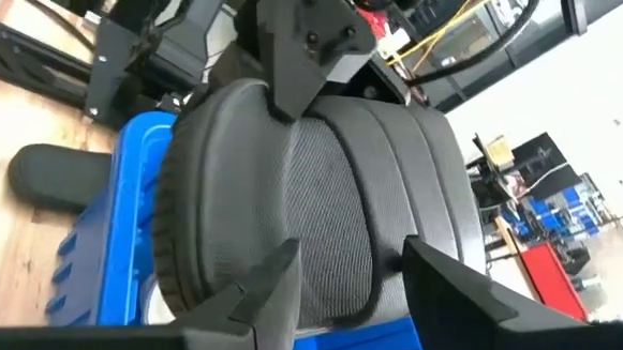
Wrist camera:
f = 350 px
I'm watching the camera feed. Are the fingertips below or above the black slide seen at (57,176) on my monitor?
below
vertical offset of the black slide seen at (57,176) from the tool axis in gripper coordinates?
down by 0.064 meters
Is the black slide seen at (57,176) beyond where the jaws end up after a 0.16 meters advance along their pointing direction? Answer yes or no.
yes
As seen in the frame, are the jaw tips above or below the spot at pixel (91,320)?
above
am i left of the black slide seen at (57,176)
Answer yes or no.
no
